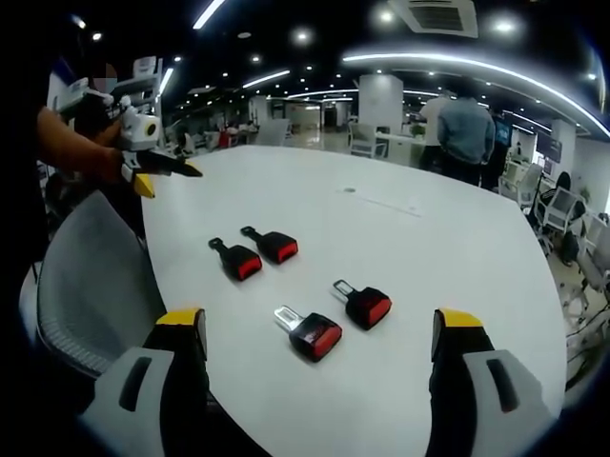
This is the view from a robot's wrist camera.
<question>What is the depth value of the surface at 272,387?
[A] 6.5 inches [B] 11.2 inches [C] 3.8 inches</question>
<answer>A</answer>
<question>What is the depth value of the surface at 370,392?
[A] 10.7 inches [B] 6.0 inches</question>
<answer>B</answer>
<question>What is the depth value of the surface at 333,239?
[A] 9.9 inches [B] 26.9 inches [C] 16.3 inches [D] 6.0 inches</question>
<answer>C</answer>
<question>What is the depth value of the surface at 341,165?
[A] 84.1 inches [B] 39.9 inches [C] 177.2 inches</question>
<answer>B</answer>
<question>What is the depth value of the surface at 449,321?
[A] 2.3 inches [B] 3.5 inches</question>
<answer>A</answer>
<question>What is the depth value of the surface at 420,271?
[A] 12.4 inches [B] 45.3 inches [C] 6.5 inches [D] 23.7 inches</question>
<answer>A</answer>
